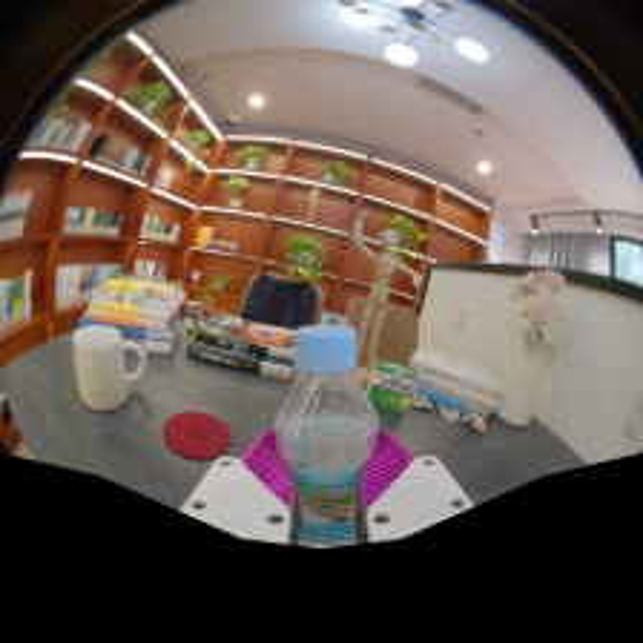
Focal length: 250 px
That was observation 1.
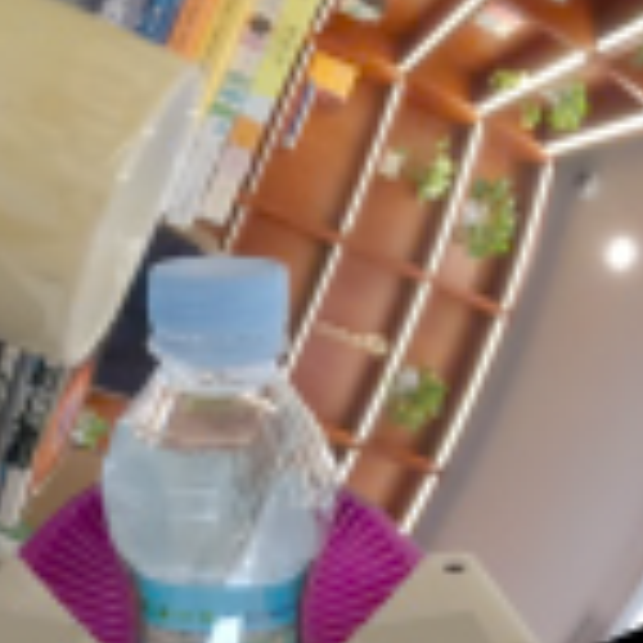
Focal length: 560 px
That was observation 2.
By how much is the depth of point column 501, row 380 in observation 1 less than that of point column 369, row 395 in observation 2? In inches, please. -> 72.5 inches
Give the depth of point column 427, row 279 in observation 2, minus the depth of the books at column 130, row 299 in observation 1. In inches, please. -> 78.6 inches
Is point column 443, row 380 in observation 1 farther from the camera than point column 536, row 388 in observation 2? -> No
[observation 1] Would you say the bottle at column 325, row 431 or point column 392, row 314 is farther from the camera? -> Point column 392, row 314
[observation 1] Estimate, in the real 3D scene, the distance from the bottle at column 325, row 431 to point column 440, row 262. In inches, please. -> 54.7 inches
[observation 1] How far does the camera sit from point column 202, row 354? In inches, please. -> 17.4 inches
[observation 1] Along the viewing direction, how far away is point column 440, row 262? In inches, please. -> 49.8 inches
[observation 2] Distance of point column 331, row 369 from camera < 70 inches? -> No
